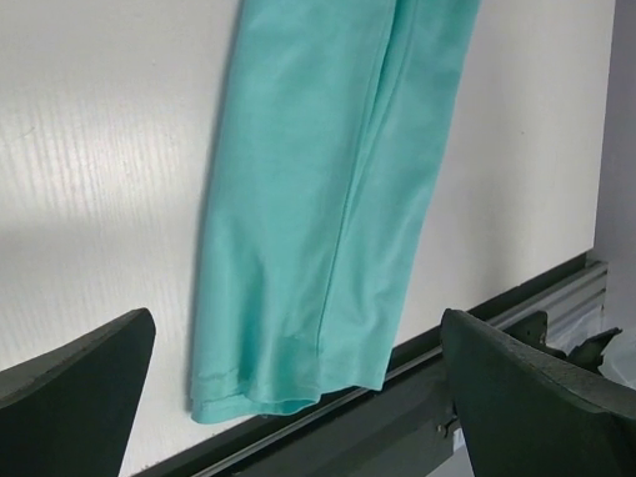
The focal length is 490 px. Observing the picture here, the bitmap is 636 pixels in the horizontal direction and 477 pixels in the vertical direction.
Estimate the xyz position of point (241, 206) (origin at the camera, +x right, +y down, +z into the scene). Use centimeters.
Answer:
(-5.1, -2.0, 32.8)

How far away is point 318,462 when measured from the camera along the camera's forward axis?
42.2cm

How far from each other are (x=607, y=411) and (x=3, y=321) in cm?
27.3

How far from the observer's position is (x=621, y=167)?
0.764m

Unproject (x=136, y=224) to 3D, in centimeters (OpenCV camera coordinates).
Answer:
(-10.7, -0.8, 29.3)

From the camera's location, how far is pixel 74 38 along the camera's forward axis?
25.8 cm

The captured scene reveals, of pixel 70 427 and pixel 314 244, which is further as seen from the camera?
pixel 314 244

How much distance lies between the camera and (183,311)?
321mm

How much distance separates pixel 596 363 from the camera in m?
0.508

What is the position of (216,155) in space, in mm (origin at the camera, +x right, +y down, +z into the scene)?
(-64, -51, 315)

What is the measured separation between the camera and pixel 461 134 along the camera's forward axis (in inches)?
19.75

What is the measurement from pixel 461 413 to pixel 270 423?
0.930 feet

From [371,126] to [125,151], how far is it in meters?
0.191

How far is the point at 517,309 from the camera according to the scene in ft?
2.094

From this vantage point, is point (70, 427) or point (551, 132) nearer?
point (70, 427)

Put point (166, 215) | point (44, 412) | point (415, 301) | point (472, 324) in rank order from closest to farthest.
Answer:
point (44, 412), point (472, 324), point (166, 215), point (415, 301)

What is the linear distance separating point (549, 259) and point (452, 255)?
229 mm

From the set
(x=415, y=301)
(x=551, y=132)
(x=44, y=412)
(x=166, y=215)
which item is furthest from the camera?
(x=551, y=132)

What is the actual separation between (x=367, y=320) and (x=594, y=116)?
482 millimetres

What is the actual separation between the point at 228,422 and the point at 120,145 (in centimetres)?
20.5

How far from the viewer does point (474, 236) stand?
0.544 meters

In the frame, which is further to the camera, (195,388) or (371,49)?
(371,49)

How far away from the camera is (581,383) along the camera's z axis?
0.093 meters
